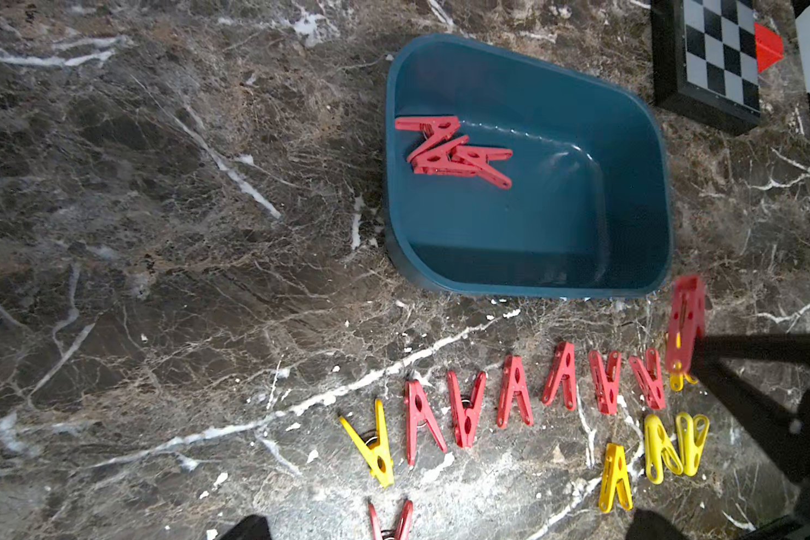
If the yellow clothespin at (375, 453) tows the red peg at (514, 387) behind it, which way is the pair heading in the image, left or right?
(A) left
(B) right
A
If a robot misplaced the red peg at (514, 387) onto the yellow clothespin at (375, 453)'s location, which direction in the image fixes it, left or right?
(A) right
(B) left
A
